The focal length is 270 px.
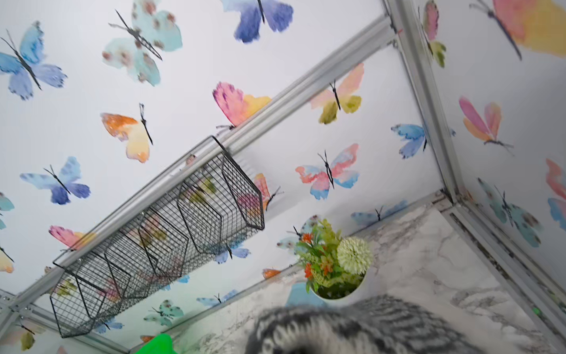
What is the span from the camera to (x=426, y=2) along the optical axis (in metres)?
0.407

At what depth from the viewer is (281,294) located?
0.712 meters

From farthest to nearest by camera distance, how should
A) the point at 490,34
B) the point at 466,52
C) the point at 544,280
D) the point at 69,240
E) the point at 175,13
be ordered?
the point at 69,240 → the point at 544,280 → the point at 175,13 → the point at 466,52 → the point at 490,34

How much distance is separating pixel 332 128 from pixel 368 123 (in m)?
0.074

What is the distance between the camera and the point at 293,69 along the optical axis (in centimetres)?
50.7

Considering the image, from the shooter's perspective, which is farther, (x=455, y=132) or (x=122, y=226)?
(x=122, y=226)

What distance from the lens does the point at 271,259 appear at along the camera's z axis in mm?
764

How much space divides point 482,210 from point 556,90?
41.1cm

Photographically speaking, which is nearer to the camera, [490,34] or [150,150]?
[490,34]

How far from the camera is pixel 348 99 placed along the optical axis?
1.802ft

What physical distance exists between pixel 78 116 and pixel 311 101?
45.9 centimetres

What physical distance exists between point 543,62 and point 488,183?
1.004 ft

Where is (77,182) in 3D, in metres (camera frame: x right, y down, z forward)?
(-0.470, 0.012, 0.568)

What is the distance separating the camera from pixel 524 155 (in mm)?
381

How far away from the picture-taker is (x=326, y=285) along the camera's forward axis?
18.91 inches

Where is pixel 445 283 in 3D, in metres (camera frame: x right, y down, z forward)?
(0.310, 0.192, 0.522)

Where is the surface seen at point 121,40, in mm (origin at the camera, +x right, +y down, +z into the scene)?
(-276, -216, 447)

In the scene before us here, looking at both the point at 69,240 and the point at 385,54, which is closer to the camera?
the point at 385,54

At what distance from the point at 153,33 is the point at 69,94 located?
0.653ft

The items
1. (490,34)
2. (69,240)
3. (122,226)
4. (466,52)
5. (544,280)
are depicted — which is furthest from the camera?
(69,240)

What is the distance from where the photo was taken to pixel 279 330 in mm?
80

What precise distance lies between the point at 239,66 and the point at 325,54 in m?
0.156

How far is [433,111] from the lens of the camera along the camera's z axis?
1.782 ft
